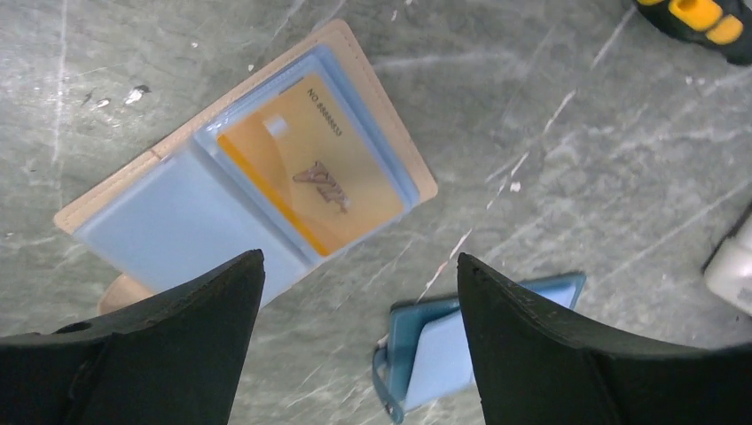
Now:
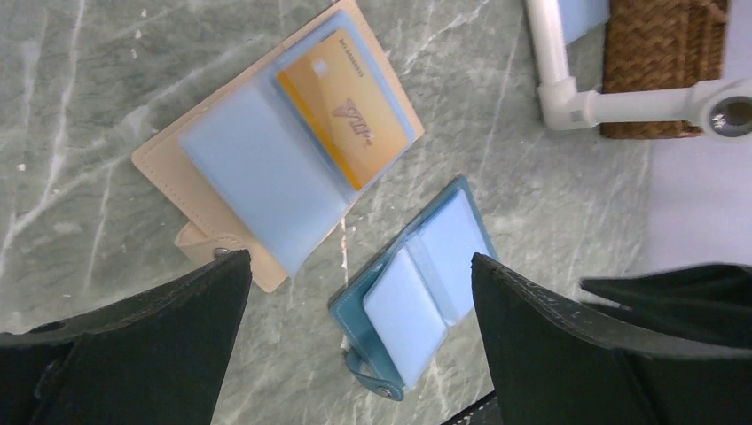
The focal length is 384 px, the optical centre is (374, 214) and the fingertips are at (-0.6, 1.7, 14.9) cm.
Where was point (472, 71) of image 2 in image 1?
[674, 187]
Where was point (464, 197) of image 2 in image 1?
[571, 294]
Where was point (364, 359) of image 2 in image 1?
[388, 362]
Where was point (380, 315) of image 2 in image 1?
[426, 346]
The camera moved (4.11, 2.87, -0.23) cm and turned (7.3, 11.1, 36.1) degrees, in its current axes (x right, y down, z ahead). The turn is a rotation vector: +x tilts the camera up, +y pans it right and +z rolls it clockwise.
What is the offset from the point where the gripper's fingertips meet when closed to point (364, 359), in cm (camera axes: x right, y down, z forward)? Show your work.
Same point in image 1: (388, 362)
Lens distortion: small
Corrected for the turn = (388, 362) rotated by (-7.3, -11.1, -36.1) degrees = (421, 400)
Disparity in x = 421 − 364 = 57 px
Pixels from centre = 421 − 374 = 47 px
Depth = (focal length × move right − pixels from centre × move ahead) ÷ disparity = (384 × 4.11 − 47 × (-0.23)) ÷ 57 = (1578.24 − (-10.81)) ÷ 57 = 1589.05 ÷ 57 = 27.9 cm
Right of the camera = (x − centre x) × depth ÷ focal length = (364 − 374) × 27.9 ÷ 384 = -0.7 cm
Down from the camera = (y − centre y) × depth ÷ focal length = (359 − 214) × 27.9 ÷ 384 = 10.5 cm
Offset = (right, down, depth) − fingertips = (-0.7, 10.5, 27.9) − (-0.6, 1.7, 14.9) = (-0.1, 8.8, 13.0) cm
Between the fingers? no
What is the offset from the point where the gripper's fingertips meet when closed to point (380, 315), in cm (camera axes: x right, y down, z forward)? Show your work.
Same point in image 1: (426, 346)
Lens distortion: small
Corrected for the turn = (426, 346) rotated by (-7.3, -11.1, -36.1) degrees = (441, 360)
Disparity in x = 441 − 380 = 61 px
Pixels from centre = 441 − 374 = 67 px
Depth = (focal length × move right − pixels from centre × move ahead) ÷ disparity = (384 × 4.11 − 67 × (-0.23)) ÷ 61 = (1578.24 − (-15.41)) ÷ 61 = 1593.65 ÷ 61 = 26.1 cm
Right of the camera = (x − centre x) × depth ÷ focal length = (380 − 374) × 26.1 ÷ 384 = 0.4 cm
Down from the camera = (y − centre y) × depth ÷ focal length = (315 − 214) × 26.1 ÷ 384 = 6.9 cm
Offset = (right, down, depth) − fingertips = (0.4, 6.9, 26.1) − (-0.6, 1.7, 14.9) = (1.0, 5.2, 11.2) cm
Between the fingers? no
